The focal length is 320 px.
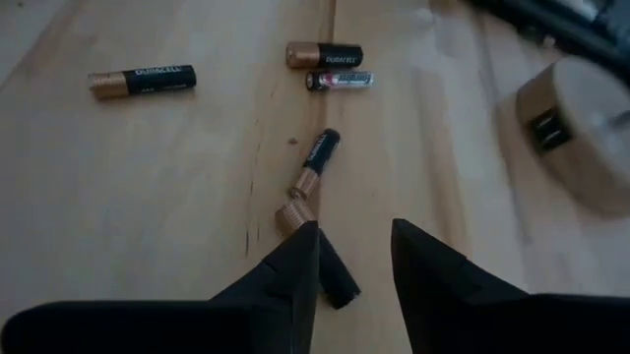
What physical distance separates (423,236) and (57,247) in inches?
4.82

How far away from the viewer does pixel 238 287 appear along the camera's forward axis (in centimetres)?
6.4

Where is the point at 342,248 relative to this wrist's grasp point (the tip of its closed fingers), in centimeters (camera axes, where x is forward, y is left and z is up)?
(4.1, 0.0, -1.4)

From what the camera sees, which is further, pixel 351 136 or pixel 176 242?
pixel 351 136

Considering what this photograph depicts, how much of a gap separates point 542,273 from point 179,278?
0.199 m

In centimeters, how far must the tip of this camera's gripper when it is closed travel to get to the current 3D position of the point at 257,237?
4.7

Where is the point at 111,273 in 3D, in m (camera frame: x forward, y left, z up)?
(0.113, 0.073, -0.034)

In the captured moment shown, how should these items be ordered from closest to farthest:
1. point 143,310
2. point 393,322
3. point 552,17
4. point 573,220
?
point 143,310 < point 393,322 < point 573,220 < point 552,17

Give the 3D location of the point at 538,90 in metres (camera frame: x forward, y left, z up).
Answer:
(0.255, -0.176, 0.071)

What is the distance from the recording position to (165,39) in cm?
16.7

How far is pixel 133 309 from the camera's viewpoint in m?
0.036

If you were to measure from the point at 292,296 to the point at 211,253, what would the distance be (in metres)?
0.075

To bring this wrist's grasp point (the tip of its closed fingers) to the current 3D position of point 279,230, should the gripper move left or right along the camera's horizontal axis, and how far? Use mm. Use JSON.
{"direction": "left", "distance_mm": 28}

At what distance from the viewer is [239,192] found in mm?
144

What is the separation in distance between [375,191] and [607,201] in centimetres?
19.5

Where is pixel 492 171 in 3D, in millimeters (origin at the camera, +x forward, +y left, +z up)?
(215, -117, 5)

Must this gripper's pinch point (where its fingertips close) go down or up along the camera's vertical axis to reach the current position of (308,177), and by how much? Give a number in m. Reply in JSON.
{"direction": "up", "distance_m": 0.019}

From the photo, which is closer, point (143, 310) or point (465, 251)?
point (143, 310)

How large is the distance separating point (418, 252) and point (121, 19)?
18.2cm

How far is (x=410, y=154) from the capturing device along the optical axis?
0.638 feet

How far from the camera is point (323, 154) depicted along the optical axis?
163 mm

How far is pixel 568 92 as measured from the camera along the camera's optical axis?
23.9 centimetres

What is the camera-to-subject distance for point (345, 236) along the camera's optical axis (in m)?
0.153

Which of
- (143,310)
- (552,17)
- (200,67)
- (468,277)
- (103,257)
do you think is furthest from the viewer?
(552,17)

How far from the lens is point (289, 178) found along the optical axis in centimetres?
15.7

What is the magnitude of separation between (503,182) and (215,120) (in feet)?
0.611
